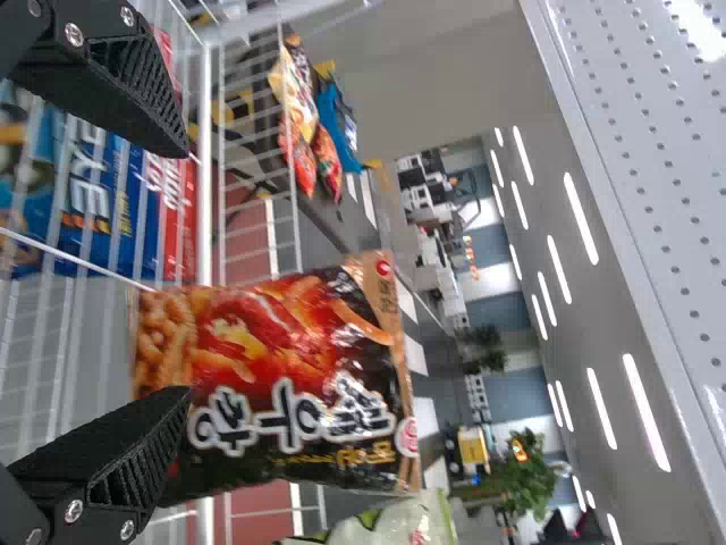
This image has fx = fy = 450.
Q: For this photo, is the spot at (x=682, y=159) or the spot at (x=531, y=94) closer to the camera?
A: spot at (x=682, y=159)
Q: How far does the spot at (x=79, y=282) lie from the point of view of this shot? Report lengths in centimetres.
A: 35.1
Q: Compute the depth of the spot at (x=61, y=97) in camera coordinates. Report lengths in centimetres.
A: 11.1
Q: The spot at (x=91, y=203) closer than 10 cm to the lens?
A: nope
Q: What is the true 3D distance from the spot at (x=61, y=97) to the spot at (x=682, y=159)? Report lengths in centimetres.
A: 38.0
Q: Which is closer: the spot at (x=302, y=119), the spot at (x=150, y=434)?
A: spot at (x=150, y=434)
